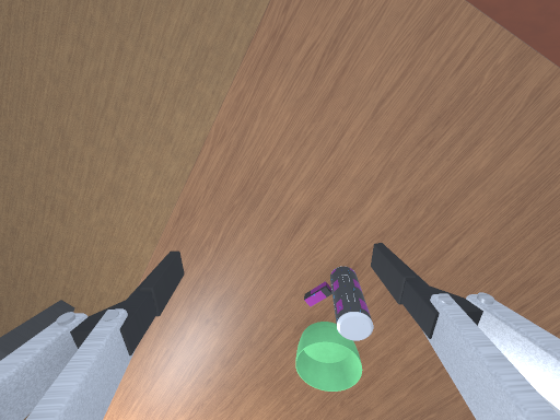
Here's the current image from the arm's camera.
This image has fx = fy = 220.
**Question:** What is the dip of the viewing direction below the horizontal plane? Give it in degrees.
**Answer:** 71

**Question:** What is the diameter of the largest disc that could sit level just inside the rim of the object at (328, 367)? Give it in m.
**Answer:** 0.131

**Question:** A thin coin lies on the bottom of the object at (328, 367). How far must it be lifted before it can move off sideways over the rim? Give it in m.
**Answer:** 0.056

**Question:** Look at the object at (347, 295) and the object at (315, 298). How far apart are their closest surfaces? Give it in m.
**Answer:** 0.009

